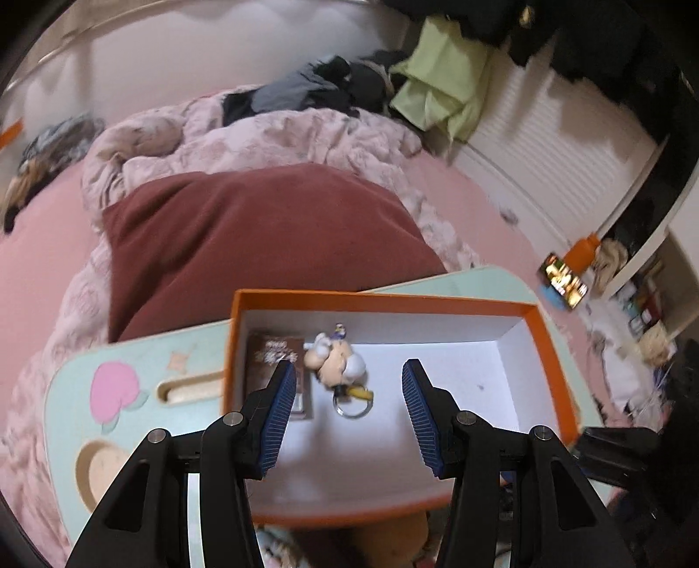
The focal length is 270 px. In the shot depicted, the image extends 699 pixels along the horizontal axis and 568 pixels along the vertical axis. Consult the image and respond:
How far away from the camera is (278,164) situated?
0.41 metres

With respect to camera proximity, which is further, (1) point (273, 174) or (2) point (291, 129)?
(2) point (291, 129)

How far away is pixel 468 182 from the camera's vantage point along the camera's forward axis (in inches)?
31.91

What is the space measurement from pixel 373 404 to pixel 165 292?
0.614 feet

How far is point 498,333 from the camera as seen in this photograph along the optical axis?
0.758 ft

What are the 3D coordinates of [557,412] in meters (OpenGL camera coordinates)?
(0.168, -0.093, -0.153)

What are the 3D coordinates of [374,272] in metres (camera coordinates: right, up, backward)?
(0.022, 0.022, -0.243)

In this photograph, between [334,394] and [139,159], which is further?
[139,159]

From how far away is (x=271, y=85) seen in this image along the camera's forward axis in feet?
2.26

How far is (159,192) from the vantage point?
0.19 meters

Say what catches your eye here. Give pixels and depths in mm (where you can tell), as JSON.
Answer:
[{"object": "pink blanket", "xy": [284, 131], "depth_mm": 417}, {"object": "brown packet", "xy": [273, 358]}, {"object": "maroon cushion", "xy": [262, 227], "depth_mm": 212}, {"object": "orange box", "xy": [545, 351], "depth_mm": 181}, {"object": "mint lap table", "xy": [131, 350], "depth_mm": 168}]

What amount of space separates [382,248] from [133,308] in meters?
0.23

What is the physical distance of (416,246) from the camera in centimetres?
27.8

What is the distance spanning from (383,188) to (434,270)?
0.406 feet

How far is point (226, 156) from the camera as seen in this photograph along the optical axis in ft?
1.24

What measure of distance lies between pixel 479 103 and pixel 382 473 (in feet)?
3.34

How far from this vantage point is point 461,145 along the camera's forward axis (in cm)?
81.8

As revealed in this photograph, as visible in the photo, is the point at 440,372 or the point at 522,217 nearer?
the point at 440,372
